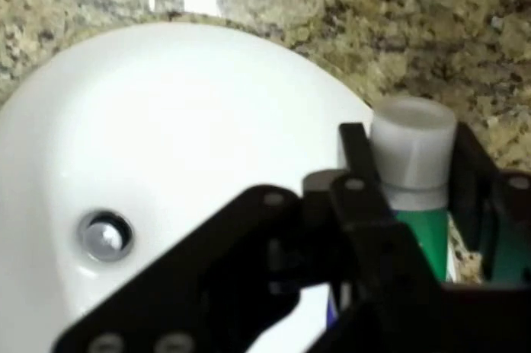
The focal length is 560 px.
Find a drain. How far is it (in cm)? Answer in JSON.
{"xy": [105, 234], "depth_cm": 34.4}
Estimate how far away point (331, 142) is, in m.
0.32
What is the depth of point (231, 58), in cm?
31.5
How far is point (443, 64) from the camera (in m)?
0.31
